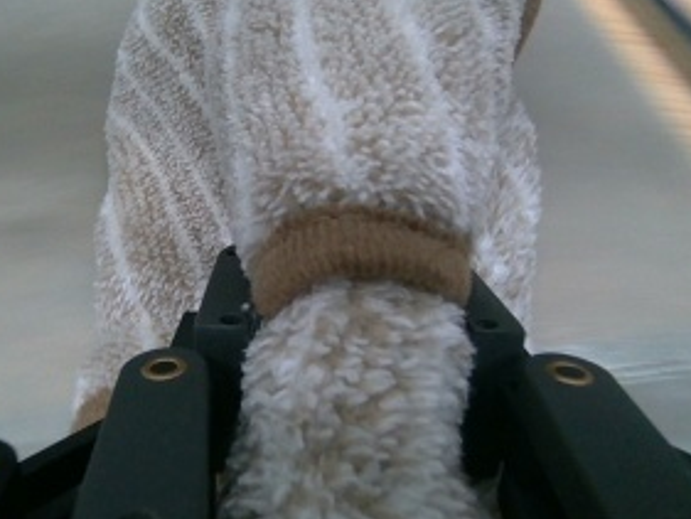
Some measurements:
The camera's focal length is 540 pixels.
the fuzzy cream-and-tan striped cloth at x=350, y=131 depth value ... 8.3 cm.
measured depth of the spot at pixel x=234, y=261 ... 9.3 cm.
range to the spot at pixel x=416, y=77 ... 8.8 cm.
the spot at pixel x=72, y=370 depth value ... 10.4 cm.
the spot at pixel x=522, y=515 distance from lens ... 6.7 cm.
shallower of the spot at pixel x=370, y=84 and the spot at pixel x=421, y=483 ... The spot at pixel x=421, y=483.
